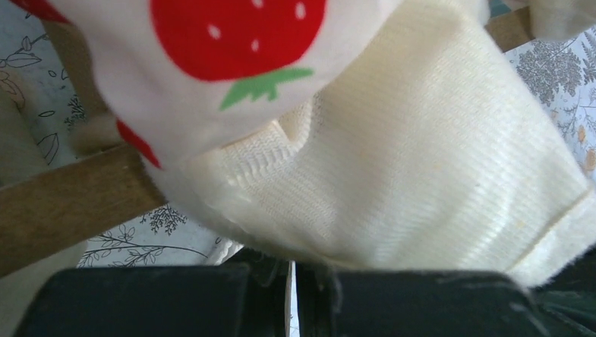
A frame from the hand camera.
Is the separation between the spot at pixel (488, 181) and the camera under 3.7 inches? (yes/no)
Yes.
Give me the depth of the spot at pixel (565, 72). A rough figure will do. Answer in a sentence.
The spot at pixel (565, 72) sits 15 inches from the camera.
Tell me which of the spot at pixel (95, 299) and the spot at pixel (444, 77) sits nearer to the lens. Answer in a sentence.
When the spot at pixel (95, 299) and the spot at pixel (444, 77) are compared by distance to the camera, the closer is the spot at pixel (95, 299).
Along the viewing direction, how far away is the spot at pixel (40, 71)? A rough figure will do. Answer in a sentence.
The camera is separated from the spot at pixel (40, 71) by 6 inches.
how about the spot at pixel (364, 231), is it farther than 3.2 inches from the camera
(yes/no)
No.
